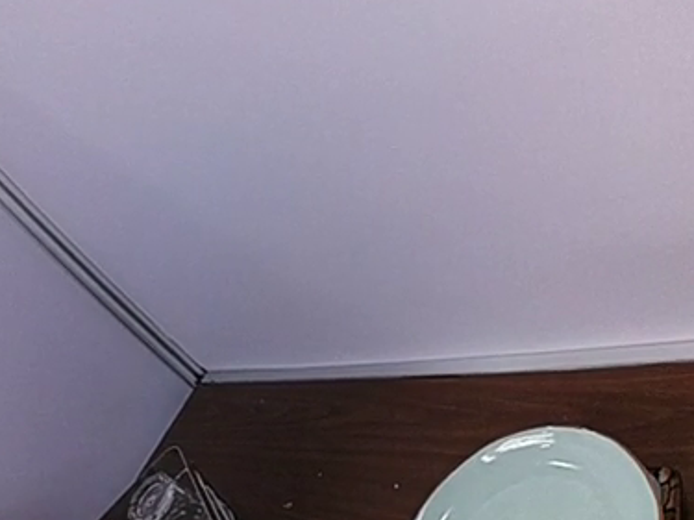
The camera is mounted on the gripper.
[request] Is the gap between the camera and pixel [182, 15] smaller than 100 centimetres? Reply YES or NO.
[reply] YES
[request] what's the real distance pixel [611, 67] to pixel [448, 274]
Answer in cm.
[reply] 26.9
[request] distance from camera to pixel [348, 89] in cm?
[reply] 49.2
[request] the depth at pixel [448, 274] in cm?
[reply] 59.2
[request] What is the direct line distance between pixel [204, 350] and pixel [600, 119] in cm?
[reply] 74.0
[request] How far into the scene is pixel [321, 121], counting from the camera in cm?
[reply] 52.9
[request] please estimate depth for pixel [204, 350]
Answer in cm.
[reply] 97.8
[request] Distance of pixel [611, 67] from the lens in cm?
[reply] 37.8
